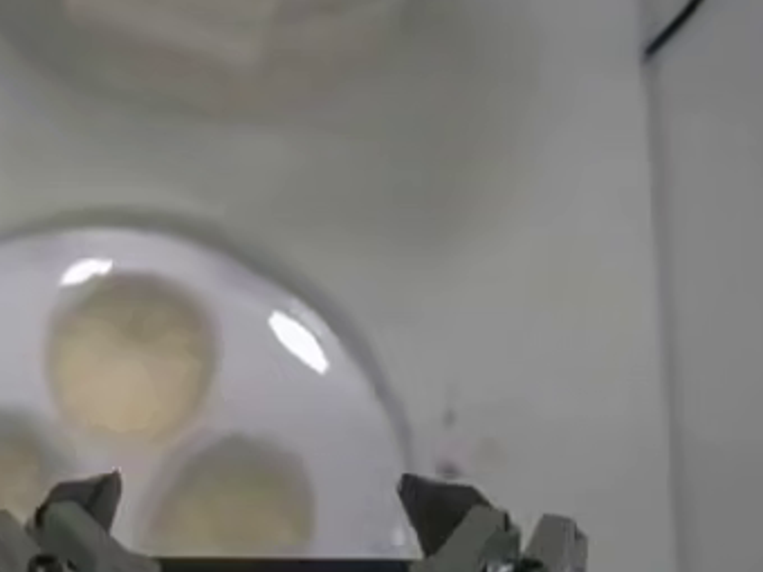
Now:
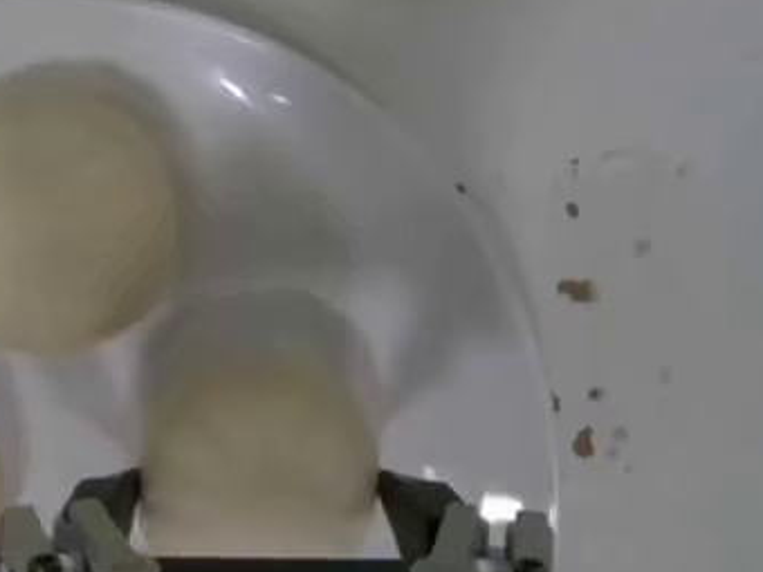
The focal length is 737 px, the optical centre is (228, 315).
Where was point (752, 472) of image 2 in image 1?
[601, 563]
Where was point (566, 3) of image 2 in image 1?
[502, 225]
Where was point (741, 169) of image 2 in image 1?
[608, 351]
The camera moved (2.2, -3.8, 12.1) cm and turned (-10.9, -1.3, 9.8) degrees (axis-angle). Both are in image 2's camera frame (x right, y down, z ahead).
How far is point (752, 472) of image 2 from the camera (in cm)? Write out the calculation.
Match in image 1: (601, 563)
Lens distortion: small
Corrected for the turn = (601, 563) rotated by (10.9, 1.3, -9.8) degrees = (633, 352)
Parallax in y = 352 - 472 = -120 px
Pixels from centre = 352 - 315 = 37 px
Depth = (focal length · move down - pixels from centre · move ahead) / parallax = (737 · (-3.8) - 37 · 12.1) / (-120) = (-2800.6 - 447.7) / (-120) = -3248.3 / (-120) = 27.1 cm
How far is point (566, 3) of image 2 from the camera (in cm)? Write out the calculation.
Match in image 1: (502, 225)
Lens distortion: small
Corrected for the turn = (502, 225) rotated by (10.9, 1.3, -9.8) degrees = (502, 26)
Parallax in x = 502 - 566 = -64 px
Pixels from centre = 502 - 228 = 274 px
Depth = (focal length · move right - pixels from centre · move ahead) / parallax = (737 · 2.2 - 274 · 12.1) / (-64) = (1621.4 - 3315.4) / (-64) = -1694 / (-64) = 26.5 cm
